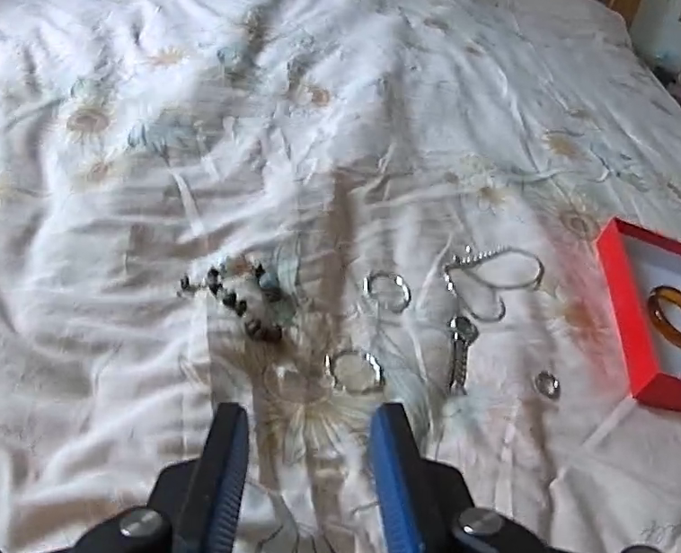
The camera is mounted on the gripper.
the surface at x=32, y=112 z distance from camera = 20.4 inches
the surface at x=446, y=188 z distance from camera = 22.3 inches
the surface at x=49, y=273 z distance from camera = 14.4 inches
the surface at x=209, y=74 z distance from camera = 24.1 inches
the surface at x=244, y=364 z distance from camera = 13.6 inches
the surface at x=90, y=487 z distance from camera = 10.1 inches
